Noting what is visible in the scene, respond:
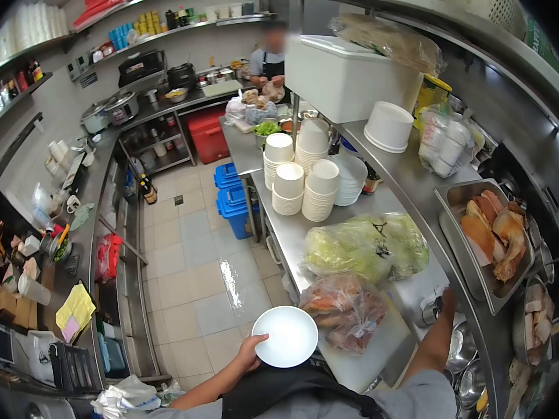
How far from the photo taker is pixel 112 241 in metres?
1.15

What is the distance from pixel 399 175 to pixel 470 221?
234mm

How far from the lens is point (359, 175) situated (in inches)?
35.33

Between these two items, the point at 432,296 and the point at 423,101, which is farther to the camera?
the point at 432,296

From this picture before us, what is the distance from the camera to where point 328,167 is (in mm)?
789

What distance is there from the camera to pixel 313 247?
29.88 inches

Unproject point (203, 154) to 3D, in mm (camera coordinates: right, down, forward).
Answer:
(-833, -608, 2210)

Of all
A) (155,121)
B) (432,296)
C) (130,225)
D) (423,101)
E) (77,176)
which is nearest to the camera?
(423,101)

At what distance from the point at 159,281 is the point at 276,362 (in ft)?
5.09

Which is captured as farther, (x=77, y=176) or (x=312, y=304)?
(x=77, y=176)

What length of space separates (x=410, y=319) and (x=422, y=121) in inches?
28.06

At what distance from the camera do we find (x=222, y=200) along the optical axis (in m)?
1.51

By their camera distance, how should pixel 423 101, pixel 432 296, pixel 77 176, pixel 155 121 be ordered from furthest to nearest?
pixel 155 121 → pixel 77 176 → pixel 432 296 → pixel 423 101

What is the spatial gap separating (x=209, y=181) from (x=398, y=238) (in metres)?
1.94

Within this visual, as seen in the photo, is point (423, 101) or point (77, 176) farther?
point (77, 176)

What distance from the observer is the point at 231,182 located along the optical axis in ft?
5.32

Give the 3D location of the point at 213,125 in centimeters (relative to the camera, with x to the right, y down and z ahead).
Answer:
(-66.8, -86.4, 200.1)

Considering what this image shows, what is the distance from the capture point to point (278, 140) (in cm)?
85.3

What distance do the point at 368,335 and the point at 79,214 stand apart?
169.2 cm

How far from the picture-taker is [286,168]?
82.5 centimetres

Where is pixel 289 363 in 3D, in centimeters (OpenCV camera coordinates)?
(2.9, 37.7, 42.9)

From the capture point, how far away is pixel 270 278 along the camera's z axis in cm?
158.6

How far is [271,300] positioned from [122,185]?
1.75 m
